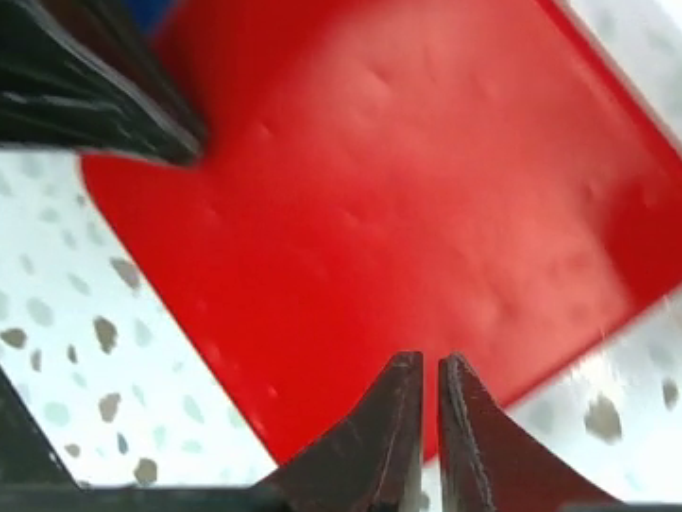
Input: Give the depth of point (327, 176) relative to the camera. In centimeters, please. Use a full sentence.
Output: Point (327, 176) lies at roughly 25.3 centimeters from the camera.
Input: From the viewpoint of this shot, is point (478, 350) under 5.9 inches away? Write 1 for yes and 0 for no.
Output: 0
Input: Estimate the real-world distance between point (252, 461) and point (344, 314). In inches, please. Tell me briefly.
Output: Straight-line distance, point (252, 461) to point (344, 314): 5.9 inches.
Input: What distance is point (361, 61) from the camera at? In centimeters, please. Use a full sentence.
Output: Seen from the camera, point (361, 61) lies at a depth of 24.1 centimeters.
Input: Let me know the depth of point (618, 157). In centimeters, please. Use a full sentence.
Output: Point (618, 157) appears at a camera distance of 20.9 centimeters.
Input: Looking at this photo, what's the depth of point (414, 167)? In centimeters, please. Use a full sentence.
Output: From where the picture was taken, point (414, 167) is about 23.8 centimeters away.
